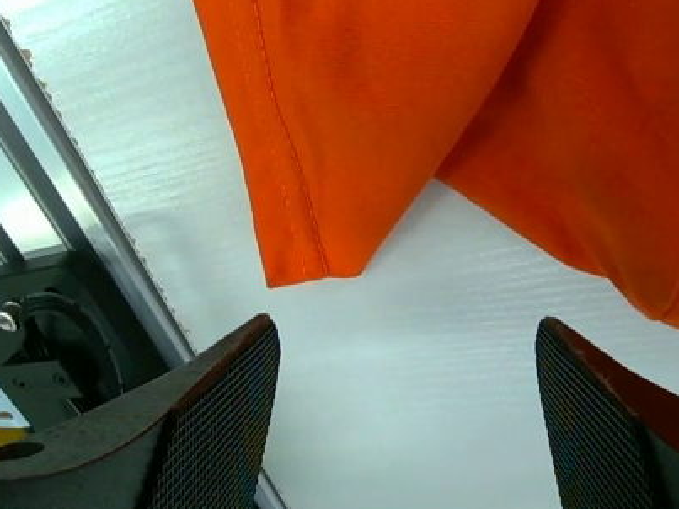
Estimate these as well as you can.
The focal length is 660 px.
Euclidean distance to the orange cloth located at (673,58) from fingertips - 0.081 meters
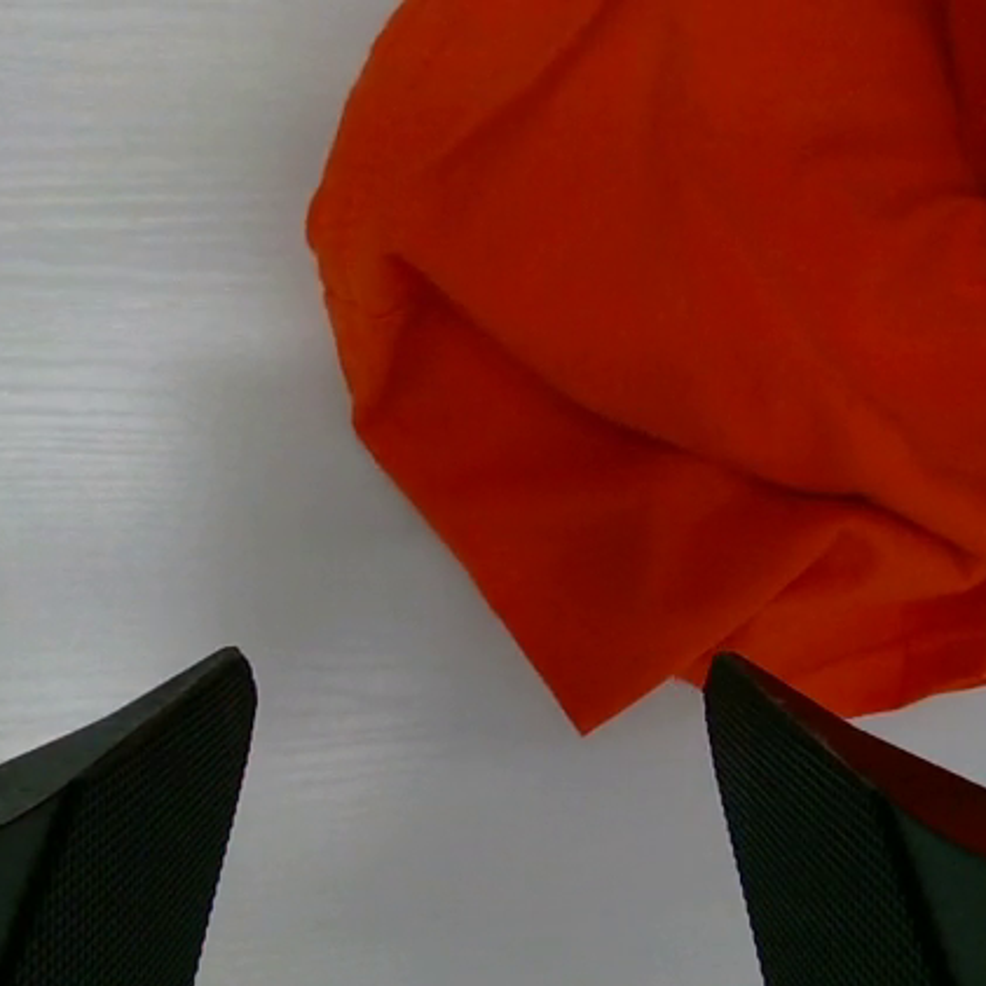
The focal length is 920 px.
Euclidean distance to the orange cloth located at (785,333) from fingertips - 0.120 meters
